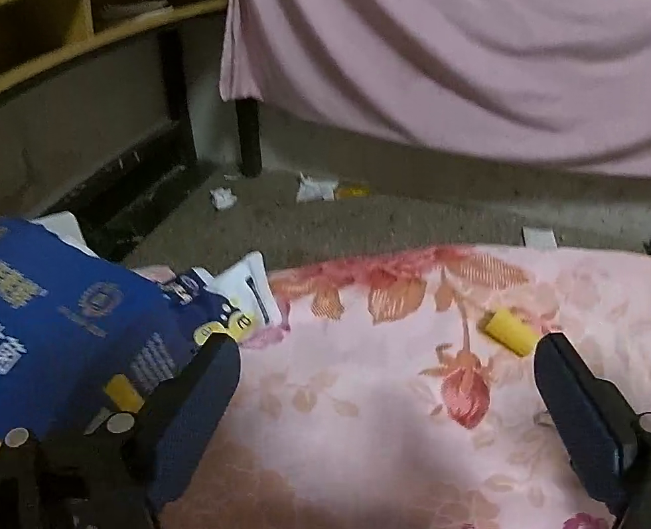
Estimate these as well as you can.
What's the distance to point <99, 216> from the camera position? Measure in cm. 106.6 centimetres
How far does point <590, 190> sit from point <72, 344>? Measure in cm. 119.7 centimetres
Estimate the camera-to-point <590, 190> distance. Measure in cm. 95.2 centimetres
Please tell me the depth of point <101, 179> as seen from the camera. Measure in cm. 104.1 centimetres
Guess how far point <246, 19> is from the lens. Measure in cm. 87.9 centimetres
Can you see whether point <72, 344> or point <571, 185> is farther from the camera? point <571, 185>
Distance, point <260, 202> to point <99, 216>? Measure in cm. 49.4 centimetres
